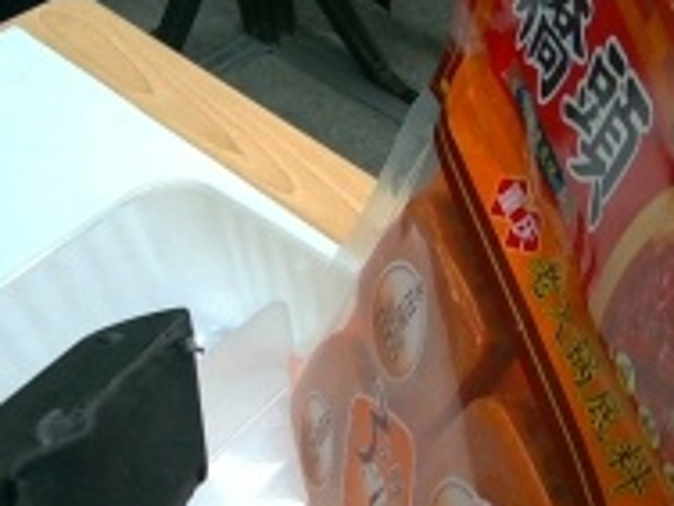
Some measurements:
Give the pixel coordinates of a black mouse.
Not in this picture.
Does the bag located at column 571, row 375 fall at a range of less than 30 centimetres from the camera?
Yep.
